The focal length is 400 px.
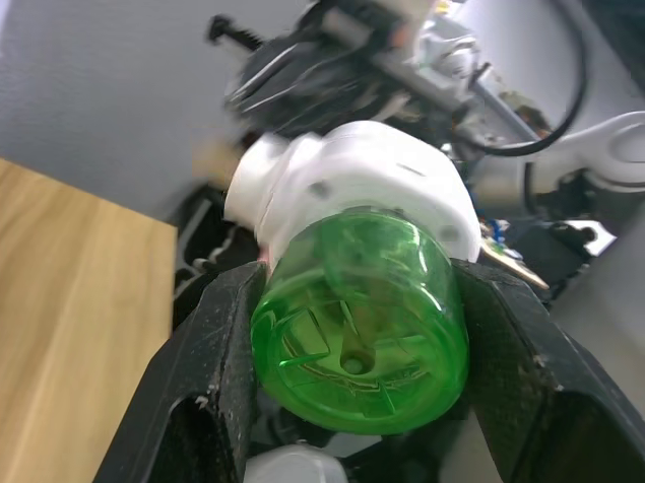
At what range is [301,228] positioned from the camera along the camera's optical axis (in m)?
0.111

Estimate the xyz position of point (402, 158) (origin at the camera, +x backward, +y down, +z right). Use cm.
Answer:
(-10.5, -2.2, 2.1)

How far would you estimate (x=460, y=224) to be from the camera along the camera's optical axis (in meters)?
0.103

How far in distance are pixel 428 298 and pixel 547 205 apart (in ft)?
0.909

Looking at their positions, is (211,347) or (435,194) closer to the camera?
(211,347)

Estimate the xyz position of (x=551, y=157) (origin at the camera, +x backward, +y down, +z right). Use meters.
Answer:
(-0.292, -0.061, 0.167)

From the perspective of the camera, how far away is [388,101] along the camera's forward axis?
157mm

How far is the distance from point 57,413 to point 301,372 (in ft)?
1.002

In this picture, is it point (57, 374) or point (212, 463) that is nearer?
point (212, 463)

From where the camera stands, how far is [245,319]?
7.9 cm

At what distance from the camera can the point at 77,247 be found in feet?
1.431

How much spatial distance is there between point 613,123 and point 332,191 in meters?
0.257

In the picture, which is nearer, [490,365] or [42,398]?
[490,365]

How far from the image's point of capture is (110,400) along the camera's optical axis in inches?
12.97

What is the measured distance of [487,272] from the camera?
0.085 metres

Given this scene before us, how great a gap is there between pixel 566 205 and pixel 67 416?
404 mm

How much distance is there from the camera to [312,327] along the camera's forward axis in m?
0.080

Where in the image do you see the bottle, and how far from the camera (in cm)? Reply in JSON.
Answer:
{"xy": [361, 319], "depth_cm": 7.7}
